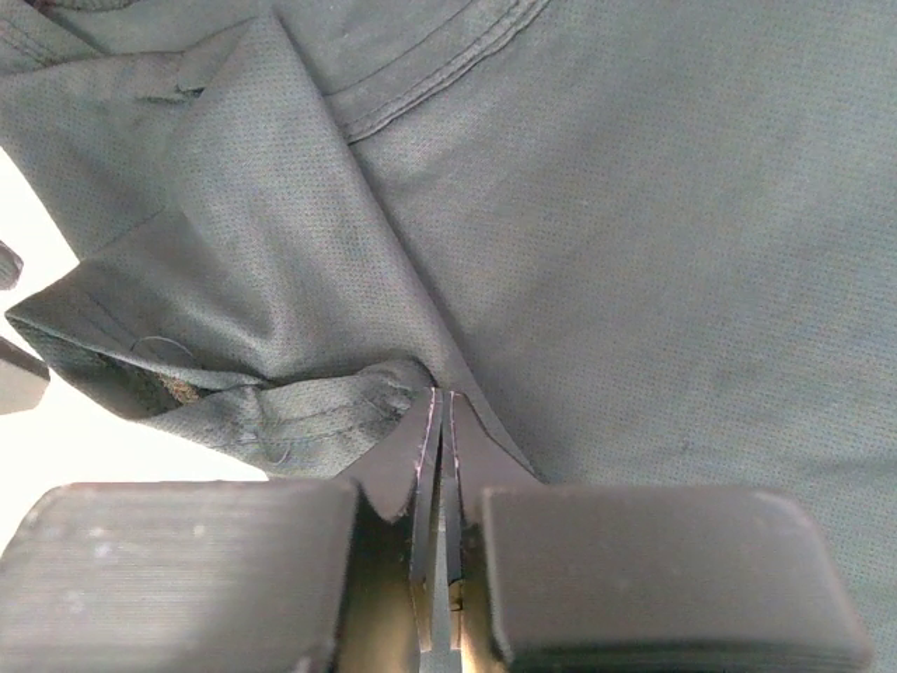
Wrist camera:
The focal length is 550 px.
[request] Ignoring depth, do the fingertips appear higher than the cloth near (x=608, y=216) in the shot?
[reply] No.
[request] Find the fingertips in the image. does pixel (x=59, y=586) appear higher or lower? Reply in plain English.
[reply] In the image, pixel (x=59, y=586) appears lower than the fingertips.
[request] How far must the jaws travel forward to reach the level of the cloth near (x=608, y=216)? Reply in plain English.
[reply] 3.8 cm or so.
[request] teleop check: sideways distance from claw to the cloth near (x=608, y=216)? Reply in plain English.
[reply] It's 4.6 cm right.
